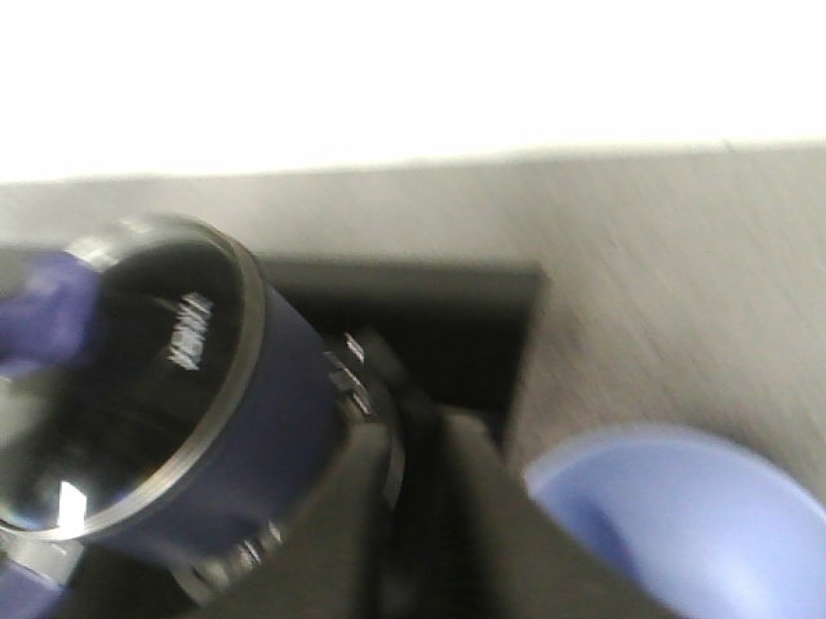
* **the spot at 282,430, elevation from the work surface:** 11 centimetres
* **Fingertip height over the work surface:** 25 centimetres
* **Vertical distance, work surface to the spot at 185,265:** 15 centimetres
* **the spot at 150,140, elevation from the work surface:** 7 centimetres
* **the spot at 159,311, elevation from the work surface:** 15 centimetres
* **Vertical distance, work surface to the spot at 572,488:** 6 centimetres
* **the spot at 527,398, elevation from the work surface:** 0 centimetres
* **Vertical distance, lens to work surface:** 35 centimetres
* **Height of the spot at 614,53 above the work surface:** 8 centimetres
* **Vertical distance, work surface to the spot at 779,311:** 0 centimetres
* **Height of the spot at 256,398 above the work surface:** 14 centimetres
